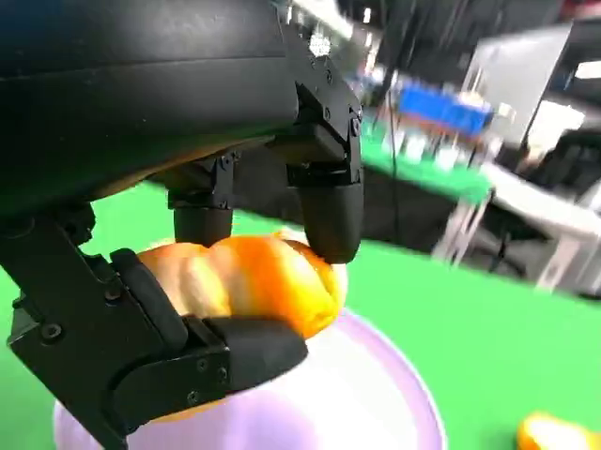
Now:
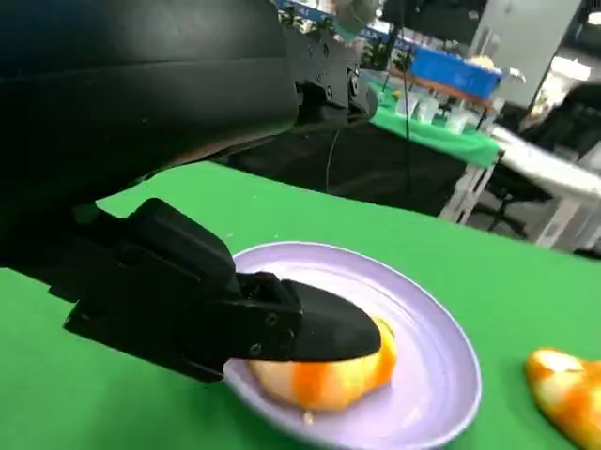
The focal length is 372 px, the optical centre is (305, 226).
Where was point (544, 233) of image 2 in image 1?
[544, 275]
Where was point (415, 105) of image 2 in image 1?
[402, 140]
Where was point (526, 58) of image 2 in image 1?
[514, 99]
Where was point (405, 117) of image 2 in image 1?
[391, 153]
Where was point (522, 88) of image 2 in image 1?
[513, 128]
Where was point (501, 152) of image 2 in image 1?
[493, 189]
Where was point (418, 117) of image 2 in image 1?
[406, 153]
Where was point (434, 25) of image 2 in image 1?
[427, 71]
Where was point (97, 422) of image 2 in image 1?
out of view
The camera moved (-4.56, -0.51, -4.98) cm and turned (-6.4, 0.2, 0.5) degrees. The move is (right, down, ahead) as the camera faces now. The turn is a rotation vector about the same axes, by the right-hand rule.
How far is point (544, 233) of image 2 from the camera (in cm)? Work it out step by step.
In image 1: (544, 275)
Lens distortion: small
With the camera's turn undone = (544, 275) rotated by (6.4, -0.2, -0.5) degrees = (540, 231)
Disparity in x = 540 - 544 = -4 px, too small to triangulate
Depth by eye ≈ 122.6 cm
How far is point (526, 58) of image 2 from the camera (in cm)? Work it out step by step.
In image 1: (514, 99)
Lens distortion: small
With the camera's turn undone = (514, 99) rotated by (6.4, -0.2, -0.5) degrees = (521, 49)
Disparity in y = 49 - 58 = -9 px, too small to triangulate
Depth by eye ≈ 123.8 cm
